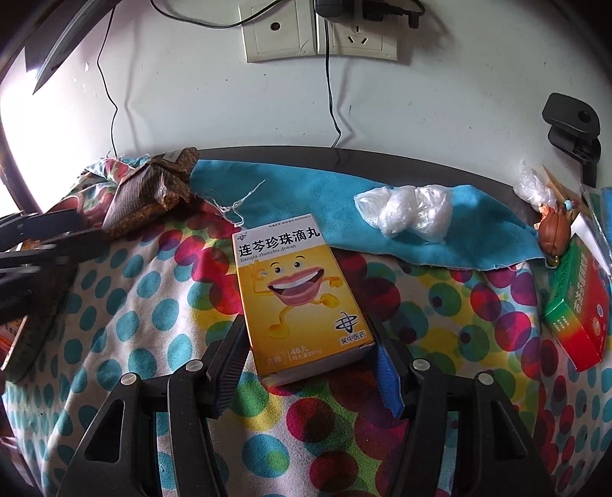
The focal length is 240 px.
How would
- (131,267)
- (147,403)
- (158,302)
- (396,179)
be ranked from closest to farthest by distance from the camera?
(147,403) < (158,302) < (131,267) < (396,179)

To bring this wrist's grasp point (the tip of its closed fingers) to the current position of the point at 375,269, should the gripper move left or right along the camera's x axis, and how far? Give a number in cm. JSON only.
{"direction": "right", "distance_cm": 4.4}

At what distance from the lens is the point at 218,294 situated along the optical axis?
0.14m

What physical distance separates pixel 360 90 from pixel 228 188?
0.18 m

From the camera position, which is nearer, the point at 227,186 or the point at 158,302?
the point at 158,302

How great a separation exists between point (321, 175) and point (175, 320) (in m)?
0.17

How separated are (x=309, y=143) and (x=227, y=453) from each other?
0.31 m

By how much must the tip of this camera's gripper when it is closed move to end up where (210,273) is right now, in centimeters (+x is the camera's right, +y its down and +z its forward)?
(-6.6, -2.7, 2.2)

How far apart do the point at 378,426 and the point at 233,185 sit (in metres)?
0.23

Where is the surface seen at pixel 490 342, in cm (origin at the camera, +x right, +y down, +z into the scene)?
(11.1, 5.0, 10.2)

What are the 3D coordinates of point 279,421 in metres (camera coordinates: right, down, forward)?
(-0.012, 0.078, 0.093)

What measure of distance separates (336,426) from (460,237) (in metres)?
0.14

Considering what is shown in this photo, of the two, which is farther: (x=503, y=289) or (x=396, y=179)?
(x=396, y=179)

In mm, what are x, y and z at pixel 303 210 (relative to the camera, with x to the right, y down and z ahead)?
(-1, -39, 186)

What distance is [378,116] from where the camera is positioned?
22.1 centimetres

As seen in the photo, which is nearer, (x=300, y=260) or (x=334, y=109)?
(x=300, y=260)

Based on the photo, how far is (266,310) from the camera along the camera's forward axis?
10.0cm

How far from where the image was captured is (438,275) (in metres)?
0.14

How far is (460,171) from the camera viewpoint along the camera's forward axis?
0.23m

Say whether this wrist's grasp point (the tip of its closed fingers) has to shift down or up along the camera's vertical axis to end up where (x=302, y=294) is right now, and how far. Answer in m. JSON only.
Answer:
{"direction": "up", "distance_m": 0.021}

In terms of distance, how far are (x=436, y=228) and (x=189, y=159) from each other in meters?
0.24

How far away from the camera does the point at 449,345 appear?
0.11 meters

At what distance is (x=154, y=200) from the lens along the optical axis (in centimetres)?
17.7

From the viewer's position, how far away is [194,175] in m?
0.24

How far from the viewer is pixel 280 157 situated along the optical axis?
10.19 inches

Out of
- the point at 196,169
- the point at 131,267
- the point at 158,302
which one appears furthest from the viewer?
the point at 196,169

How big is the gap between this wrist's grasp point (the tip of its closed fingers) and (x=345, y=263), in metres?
0.05
